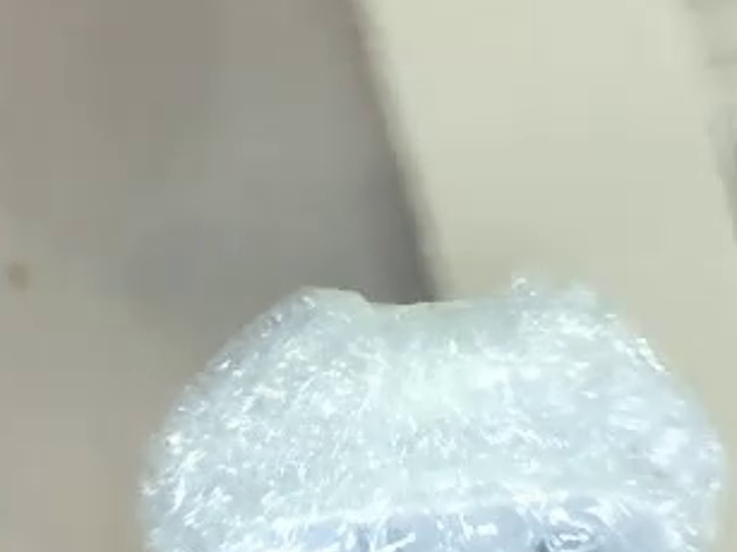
1. Tell me if the bubble-wrapped clock near [433, 536] is nearer to the camera than 4.7 centimeters.
[1] Yes
[2] No
[2]
2. From where this photo was taken, how far away is the point at [61, 306]?
[1] 198.8 centimeters
[2] 95.2 centimeters
[3] 415.1 centimeters
[4] 45.6 centimeters
[4]
3. nearer the camera? the point at [375, 274] or the point at [608, 291]
[1] the point at [375, 274]
[2] the point at [608, 291]
[2]
4. Tell me how far it is between the bubble-wrapped clock near [433, 536] and the point at [61, 306].
[1] 39.9 centimeters
[2] 61.6 centimeters
[1]
5. Tell me the distance from the camera to the point at [721, 3].
[1] 41.4 centimeters
[2] 23.0 centimeters
[1]
6. What's the z-distance of the point at [433, 94] from the camera?
[1] 30.9 centimeters
[2] 117.1 centimeters
[3] 75.1 centimeters
[4] 48.2 centimeters
[1]
7. What distance separates the point at [603, 519] from the camera?
[1] 17.7 centimeters
[2] 9.7 centimeters
[2]
8. Estimate the camera's range to the point at [716, 298].
[1] 79.4 centimeters
[2] 49.9 centimeters
[3] 31.4 centimeters
[4] 126.2 centimeters
[3]
